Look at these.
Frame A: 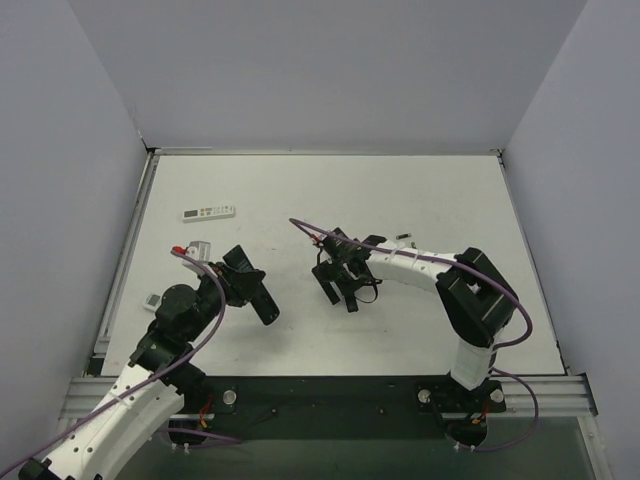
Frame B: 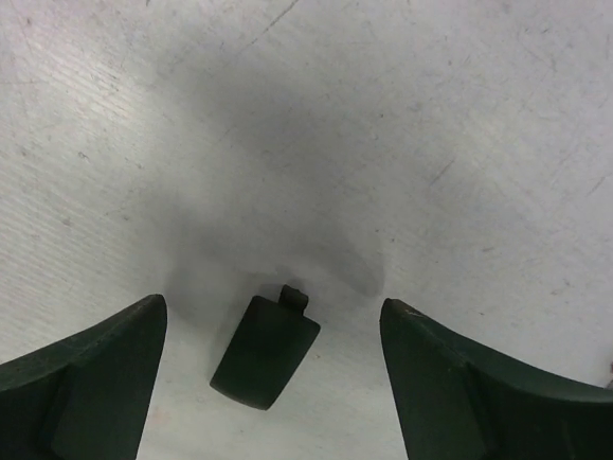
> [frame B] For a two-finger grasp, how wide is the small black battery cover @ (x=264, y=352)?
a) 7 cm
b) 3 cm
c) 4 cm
b
